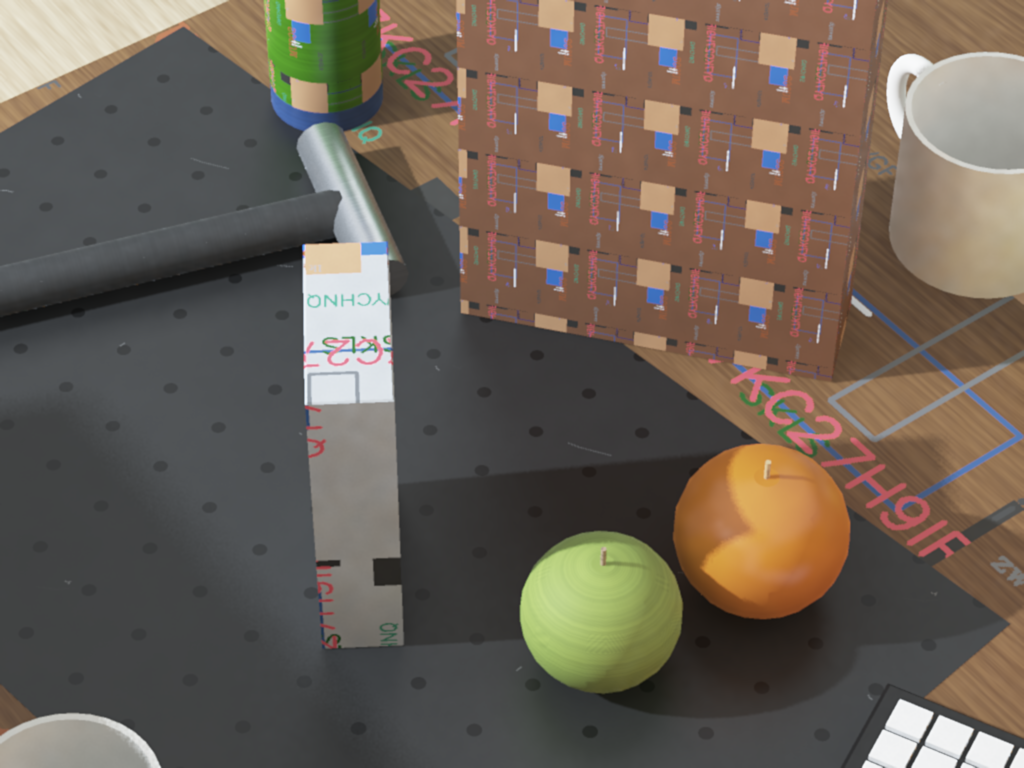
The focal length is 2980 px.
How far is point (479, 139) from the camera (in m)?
1.424
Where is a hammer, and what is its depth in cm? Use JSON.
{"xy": [218, 236], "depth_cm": 151.9}
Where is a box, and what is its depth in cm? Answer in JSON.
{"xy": [352, 443], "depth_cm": 126.4}
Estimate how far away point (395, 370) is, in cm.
148.6
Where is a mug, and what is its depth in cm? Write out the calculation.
Pixel: (947, 196)
Endpoints: (955, 56), (955, 293)
Apparent size = 293 − 56 = 237 px
Real size ≈ 12.1 cm
Distance from the camera = focal length × real size ÷ apparent size = 2980 × 12.1 ÷ 237 = 152.1 cm
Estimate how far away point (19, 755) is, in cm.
121.4
